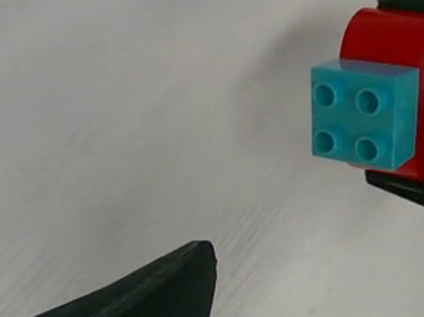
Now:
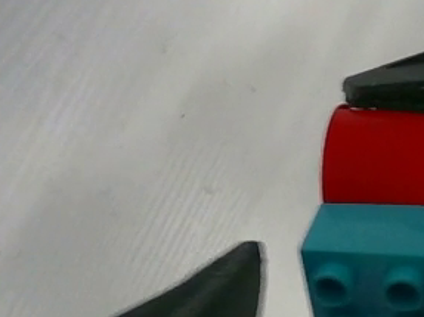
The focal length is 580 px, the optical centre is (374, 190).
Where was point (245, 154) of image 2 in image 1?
hidden
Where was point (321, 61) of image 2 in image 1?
hidden
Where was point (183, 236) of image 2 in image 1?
[287, 181]
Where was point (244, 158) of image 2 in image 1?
hidden
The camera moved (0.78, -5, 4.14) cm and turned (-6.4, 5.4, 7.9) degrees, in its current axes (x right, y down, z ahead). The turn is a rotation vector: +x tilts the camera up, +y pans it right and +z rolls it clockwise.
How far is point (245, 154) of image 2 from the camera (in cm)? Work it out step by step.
Match in image 1: hidden, so can't triangulate
Depth by eye ≈ 27.8 cm
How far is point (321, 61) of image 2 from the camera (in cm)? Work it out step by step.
Match in image 1: hidden, so can't triangulate
Depth by eye ≈ 31.6 cm
